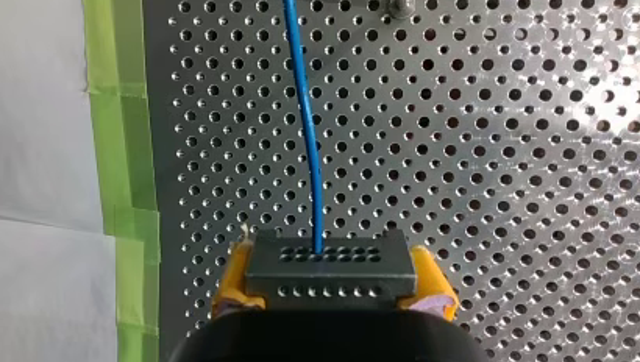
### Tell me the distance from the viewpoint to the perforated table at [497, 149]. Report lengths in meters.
0.338 m

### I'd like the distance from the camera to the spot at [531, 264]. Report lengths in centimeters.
35.1 cm

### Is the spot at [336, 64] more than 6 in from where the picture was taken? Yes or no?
yes

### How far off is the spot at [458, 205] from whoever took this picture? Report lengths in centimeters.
35.1 cm

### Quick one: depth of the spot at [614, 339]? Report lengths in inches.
13.8 in

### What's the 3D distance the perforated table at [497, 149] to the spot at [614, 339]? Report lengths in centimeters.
17.2 cm

